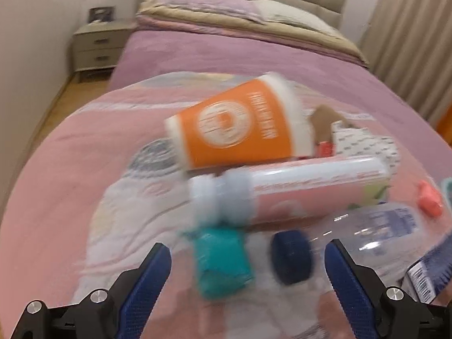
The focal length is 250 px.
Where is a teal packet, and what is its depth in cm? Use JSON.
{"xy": [220, 265], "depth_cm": 15.1}
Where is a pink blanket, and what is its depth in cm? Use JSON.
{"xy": [60, 197], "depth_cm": 17.0}
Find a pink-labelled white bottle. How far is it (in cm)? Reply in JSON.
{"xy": [289, 189], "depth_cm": 17.6}
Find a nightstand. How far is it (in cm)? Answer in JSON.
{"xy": [99, 46], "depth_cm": 140.6}
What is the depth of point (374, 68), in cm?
216.8
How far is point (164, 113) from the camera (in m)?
0.27
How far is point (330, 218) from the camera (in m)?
0.18
